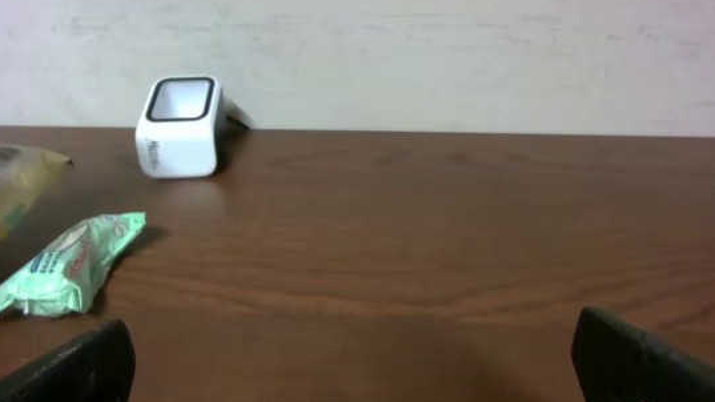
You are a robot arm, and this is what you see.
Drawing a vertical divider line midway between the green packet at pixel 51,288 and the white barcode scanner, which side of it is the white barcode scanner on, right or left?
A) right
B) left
A
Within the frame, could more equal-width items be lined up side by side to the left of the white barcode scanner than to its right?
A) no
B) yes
A
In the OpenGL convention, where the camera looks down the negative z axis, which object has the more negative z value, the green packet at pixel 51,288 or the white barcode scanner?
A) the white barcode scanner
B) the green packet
A
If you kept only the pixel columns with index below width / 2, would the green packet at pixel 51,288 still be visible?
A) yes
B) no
A
